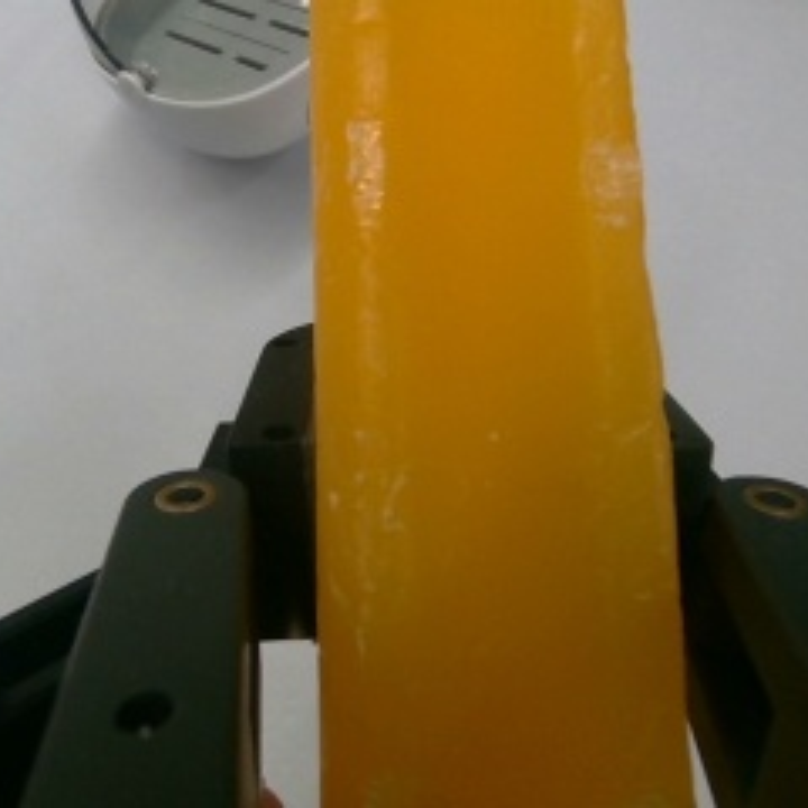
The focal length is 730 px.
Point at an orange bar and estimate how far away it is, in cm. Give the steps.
Location: (496, 557)
Edge pixels: (318, 408), (662, 397)
Span in pixels = sqrt((662 - 318)^2 + (408 - 397)^2) = 344 px
Physical span: about 3.5 cm
Distance from the camera = focal length * physical span / span in pixels = 730 * 3.5 / 344 = 7.4 cm
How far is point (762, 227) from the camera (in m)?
0.250
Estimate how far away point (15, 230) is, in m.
0.242
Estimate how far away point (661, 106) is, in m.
0.262
